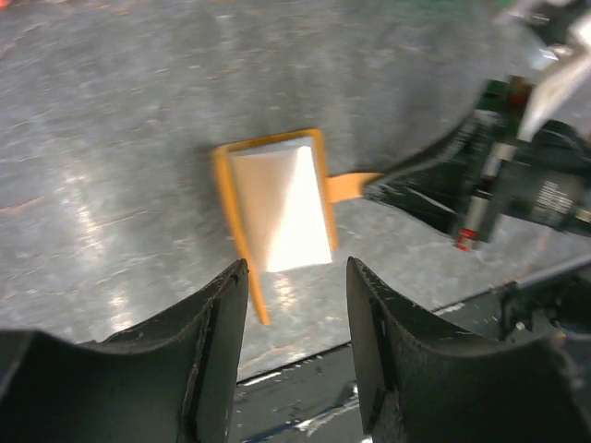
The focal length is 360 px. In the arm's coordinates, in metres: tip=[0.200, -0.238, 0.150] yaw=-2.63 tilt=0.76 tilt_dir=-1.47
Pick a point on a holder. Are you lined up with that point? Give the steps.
Holder: pixel (277, 198)
Where the gripper would land, going straight down: (233, 217)
Gap right in the picture ≈ 0.026 m
Gap up in the picture ≈ 0.016 m
Picture right, in the arm's axes = (cos(yaw), sin(yaw)) = (cos(-2.63), sin(-2.63)) = (-0.872, -0.490)
Picture up, in the arm's axes = (-sin(yaw), cos(yaw)) = (0.490, -0.872)
Move = gap right × picture right + gap up × picture up = 0.026 × (-0.872, -0.490) + 0.016 × (0.490, -0.872) = (-0.015, -0.027) m
New position = tip + move = (0.200, -0.238) + (-0.015, -0.027) = (0.185, -0.265) m
Length of the move = √((-0.015)² + (-0.027)²) = 0.031 m
Lined up (within 0.02 m)? 0.031 ≥ 0.02, so no
